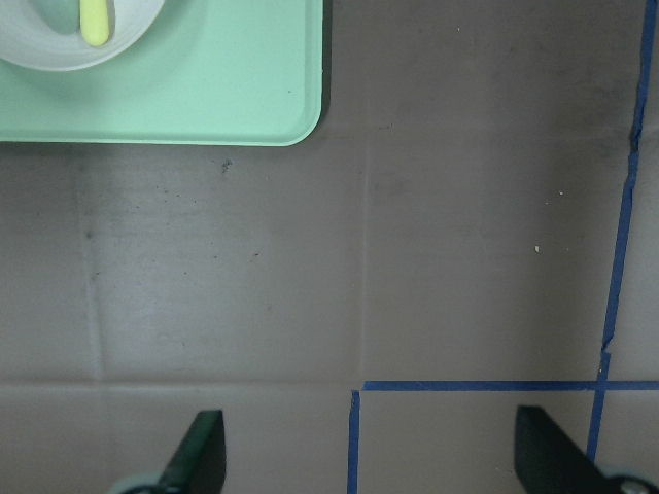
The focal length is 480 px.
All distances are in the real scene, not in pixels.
| pixel 574,457–pixel 68,146 distance | 435 mm |
| pixel 173,300 z-depth | 442 mm |
| depth of pixel 222,292 | 441 mm |
